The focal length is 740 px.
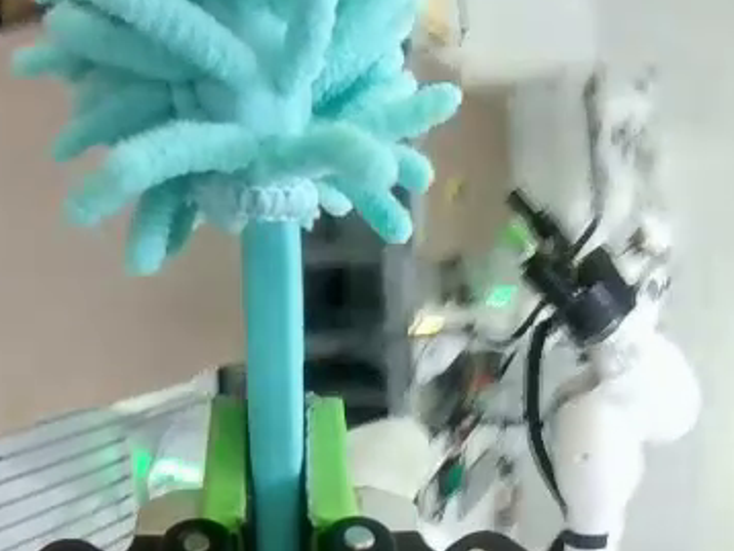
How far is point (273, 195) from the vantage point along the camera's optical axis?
10.7 cm

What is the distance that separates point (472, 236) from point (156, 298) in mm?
1715

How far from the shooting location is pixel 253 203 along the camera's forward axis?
107 millimetres

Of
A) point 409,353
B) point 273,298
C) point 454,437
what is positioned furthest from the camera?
point 454,437

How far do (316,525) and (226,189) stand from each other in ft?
0.181

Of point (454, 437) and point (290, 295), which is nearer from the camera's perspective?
point (290, 295)

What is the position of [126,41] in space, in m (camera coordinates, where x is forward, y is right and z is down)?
(0.098, -0.033, -0.033)

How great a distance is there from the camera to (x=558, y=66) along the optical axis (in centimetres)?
234.1

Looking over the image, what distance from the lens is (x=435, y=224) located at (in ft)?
6.967

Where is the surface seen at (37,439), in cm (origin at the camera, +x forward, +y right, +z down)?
(87.7, -41.8, 21.5)

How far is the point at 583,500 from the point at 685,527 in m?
3.133

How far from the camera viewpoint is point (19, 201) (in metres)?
0.690

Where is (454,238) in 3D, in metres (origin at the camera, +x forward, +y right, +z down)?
(2.278, 0.269, -0.112)

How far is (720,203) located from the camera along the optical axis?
3.207 m

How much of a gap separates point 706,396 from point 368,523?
364.7 cm

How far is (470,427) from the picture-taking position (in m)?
2.501

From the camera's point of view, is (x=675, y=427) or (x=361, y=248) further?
(x=361, y=248)

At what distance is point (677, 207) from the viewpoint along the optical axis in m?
3.294

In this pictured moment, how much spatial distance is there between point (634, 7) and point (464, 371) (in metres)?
2.006

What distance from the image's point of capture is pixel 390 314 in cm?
212.1

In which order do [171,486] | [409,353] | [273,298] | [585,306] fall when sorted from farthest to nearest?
[409,353], [171,486], [585,306], [273,298]

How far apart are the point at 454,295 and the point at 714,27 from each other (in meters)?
1.921

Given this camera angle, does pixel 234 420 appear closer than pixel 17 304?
Yes
